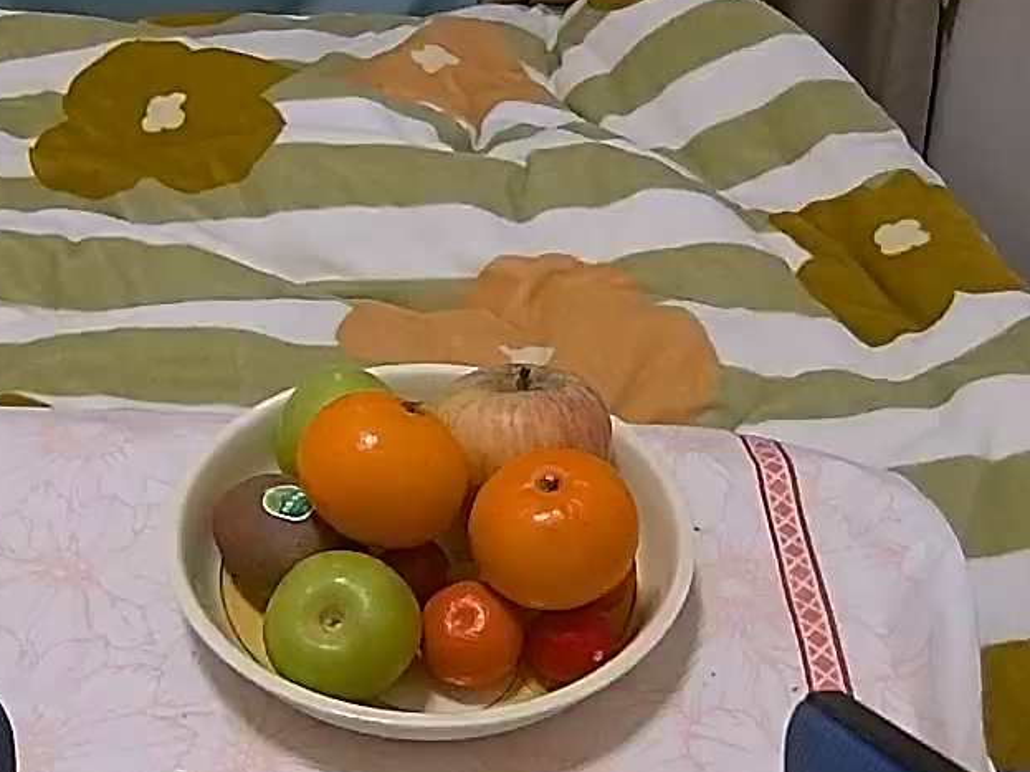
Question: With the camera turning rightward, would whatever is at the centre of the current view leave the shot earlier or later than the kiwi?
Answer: Later.

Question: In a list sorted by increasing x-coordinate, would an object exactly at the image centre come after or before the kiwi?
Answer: After.

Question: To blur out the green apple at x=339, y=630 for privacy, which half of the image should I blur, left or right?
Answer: Left.

